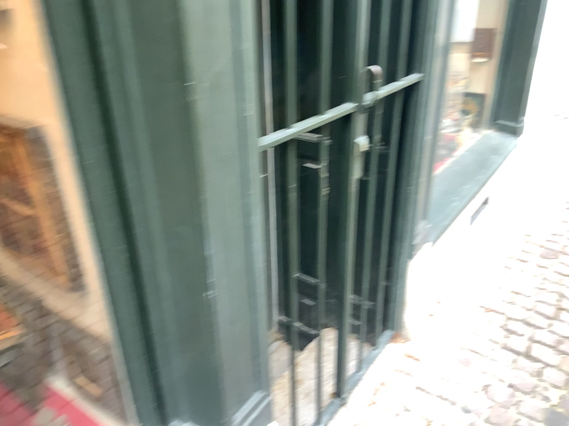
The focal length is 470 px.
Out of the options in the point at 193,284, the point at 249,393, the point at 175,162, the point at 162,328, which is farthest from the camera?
the point at 249,393

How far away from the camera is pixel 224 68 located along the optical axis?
773 mm

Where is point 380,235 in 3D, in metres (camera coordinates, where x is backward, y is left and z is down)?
(-1.83, -0.39, 0.08)

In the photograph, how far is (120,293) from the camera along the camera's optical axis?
2.99 feet

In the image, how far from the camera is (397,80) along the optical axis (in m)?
1.47

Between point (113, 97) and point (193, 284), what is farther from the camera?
point (193, 284)

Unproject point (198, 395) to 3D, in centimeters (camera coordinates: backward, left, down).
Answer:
(-101, 17, 39)

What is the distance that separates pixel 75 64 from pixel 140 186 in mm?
216

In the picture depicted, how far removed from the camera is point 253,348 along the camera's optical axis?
1.03 meters

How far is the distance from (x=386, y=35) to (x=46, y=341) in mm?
1317

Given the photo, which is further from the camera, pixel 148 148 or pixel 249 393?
pixel 249 393

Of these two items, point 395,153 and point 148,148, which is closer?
point 148,148

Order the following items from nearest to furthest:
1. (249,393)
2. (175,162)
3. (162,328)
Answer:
1. (175,162)
2. (162,328)
3. (249,393)

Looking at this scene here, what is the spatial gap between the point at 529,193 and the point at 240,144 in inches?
117

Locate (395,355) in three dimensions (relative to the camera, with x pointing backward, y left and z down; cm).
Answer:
(-191, -47, 57)

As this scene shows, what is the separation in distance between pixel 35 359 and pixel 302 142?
0.91 metres

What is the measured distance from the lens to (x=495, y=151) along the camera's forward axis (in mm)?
2799

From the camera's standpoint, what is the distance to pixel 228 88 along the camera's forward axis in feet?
2.60

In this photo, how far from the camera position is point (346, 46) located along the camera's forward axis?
1.56 meters

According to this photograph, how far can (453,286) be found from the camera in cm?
230

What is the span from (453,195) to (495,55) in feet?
3.88

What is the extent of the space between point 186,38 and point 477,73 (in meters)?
2.79

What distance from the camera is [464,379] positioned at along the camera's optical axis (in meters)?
1.79
